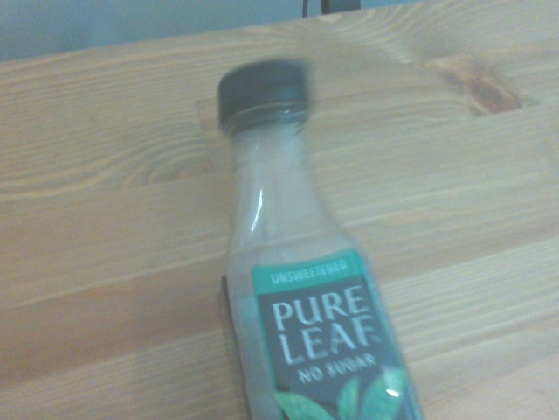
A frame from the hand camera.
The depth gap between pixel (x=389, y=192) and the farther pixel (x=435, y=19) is 4.6 cm.
